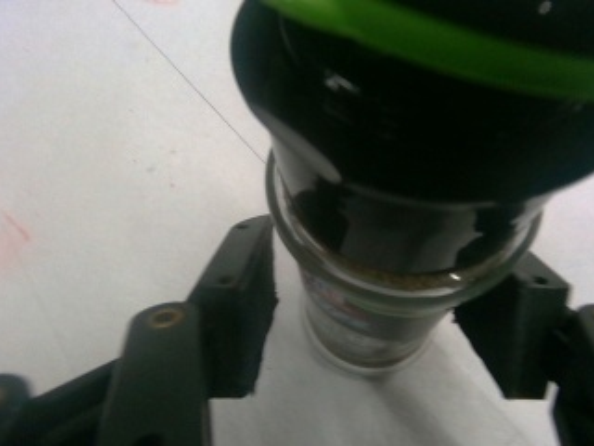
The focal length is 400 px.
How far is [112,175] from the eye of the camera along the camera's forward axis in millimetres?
165

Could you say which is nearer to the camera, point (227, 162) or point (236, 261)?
point (236, 261)

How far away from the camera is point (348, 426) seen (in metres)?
0.115

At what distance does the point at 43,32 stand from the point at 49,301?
0.481 ft

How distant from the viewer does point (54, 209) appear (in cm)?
16.0

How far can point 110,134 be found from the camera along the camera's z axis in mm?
175

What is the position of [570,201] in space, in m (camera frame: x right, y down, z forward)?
(0.101, -0.008, 0.142)

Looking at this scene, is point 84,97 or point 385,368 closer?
point 385,368

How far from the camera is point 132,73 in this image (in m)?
0.192

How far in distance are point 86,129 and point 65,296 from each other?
7.5cm

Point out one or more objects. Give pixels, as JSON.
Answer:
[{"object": "jar", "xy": [388, 307]}]

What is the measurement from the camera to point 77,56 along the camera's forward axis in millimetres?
200

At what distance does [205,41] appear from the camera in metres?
0.199

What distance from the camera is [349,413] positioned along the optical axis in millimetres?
116

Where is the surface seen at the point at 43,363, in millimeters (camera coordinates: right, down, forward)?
(-79, 44, 132)

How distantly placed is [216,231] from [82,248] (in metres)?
0.048

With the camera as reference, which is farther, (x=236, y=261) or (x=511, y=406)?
(x=511, y=406)

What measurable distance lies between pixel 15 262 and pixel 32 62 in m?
0.107
